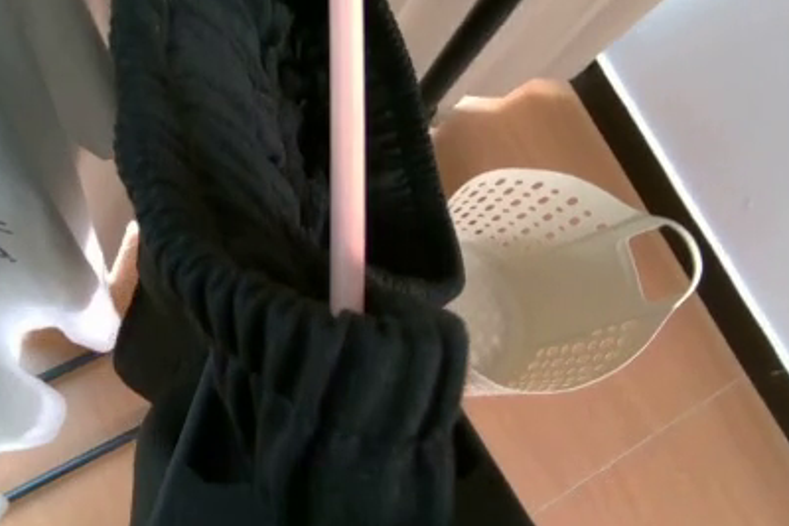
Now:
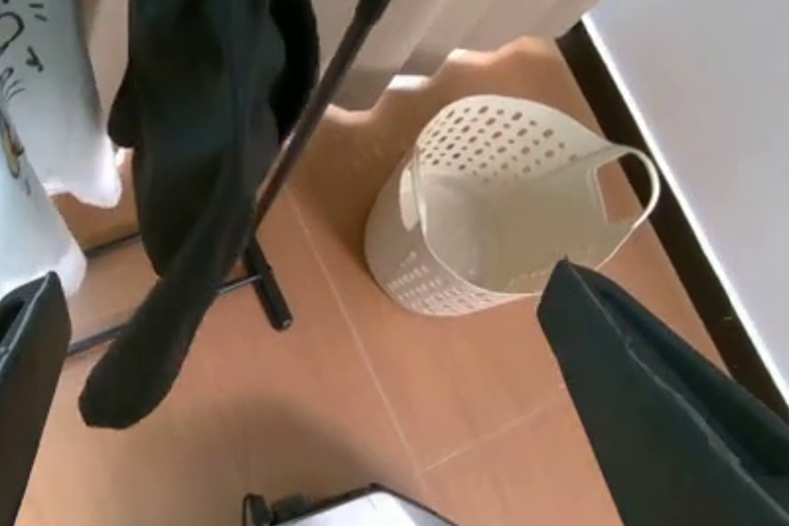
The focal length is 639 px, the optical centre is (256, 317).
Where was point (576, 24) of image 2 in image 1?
[591, 64]
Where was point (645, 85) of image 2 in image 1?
[669, 125]
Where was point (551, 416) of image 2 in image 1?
[591, 493]
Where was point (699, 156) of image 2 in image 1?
[733, 200]
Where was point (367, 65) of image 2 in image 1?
hidden
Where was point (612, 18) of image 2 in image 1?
[629, 55]
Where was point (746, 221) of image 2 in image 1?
out of view
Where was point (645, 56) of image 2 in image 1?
[668, 95]
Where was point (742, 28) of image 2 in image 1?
[775, 69]
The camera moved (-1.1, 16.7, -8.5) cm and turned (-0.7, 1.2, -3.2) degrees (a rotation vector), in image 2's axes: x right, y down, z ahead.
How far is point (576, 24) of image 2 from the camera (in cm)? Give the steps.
Match in image 1: (591, 64)
Lens distortion: small
With the camera's turn undone = (591, 64) rotated by (0.7, -1.2, 3.2) degrees = (589, 76)
Parallax in y = 76 - 24 = 52 px
Pixels from centre = 76 - 317 = -241 px
Depth = (focal length · move down - pixels from centre · move ahead) / parallax = (639 · 16.7 - (-241) · (-8.5)) / 52 = (10671.3 - 2048.5) / 52 = 8622.8 / 52 = 165.8 cm
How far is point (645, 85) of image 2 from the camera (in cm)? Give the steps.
Match in image 1: (669, 125)
Lens distortion: too large to triangulate
Depth ≈ 159.1 cm
